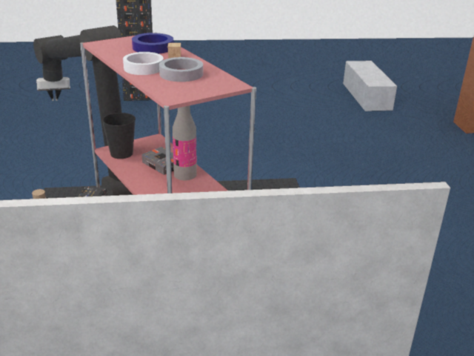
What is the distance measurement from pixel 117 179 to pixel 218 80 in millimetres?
687

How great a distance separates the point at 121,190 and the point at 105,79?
1.174 ft

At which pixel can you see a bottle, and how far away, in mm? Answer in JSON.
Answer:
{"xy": [184, 144], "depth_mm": 1431}

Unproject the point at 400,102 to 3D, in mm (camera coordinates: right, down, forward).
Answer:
(1306, -601, 4526)

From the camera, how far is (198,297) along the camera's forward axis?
1.04 meters

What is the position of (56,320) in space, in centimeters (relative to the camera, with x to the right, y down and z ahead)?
(-32.8, 25.8, 103.0)

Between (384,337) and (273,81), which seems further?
(273,81)

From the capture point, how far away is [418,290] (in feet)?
3.62

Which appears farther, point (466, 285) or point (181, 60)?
point (466, 285)

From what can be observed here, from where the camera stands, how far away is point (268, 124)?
161.45 inches

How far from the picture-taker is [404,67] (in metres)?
5.28

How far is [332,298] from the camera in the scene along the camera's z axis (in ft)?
3.56

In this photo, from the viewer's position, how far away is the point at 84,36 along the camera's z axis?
162.3 centimetres

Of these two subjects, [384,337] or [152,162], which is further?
[152,162]

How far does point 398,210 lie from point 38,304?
2.166ft

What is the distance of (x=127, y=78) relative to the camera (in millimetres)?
1260

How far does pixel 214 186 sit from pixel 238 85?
32.5 cm

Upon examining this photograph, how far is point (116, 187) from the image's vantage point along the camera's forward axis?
5.915 ft
